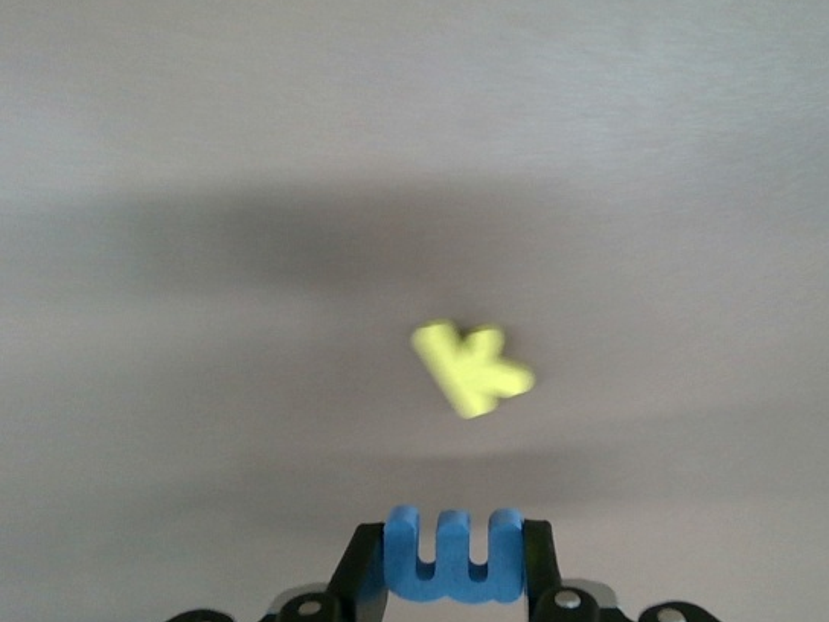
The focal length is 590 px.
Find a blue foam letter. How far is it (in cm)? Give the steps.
Pixel: (454, 558)
Endpoints: (453, 599), (455, 511)
Apparent size = √((455 − 453)² + (599 − 511)²) = 88 px
Actual size ≈ 2.1 cm
Depth = focal length × actual size / apparent size = 590 × 2.1 / 88 = 14.1 cm
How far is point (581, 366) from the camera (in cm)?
19.1
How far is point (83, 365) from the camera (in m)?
0.188
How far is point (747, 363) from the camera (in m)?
0.191
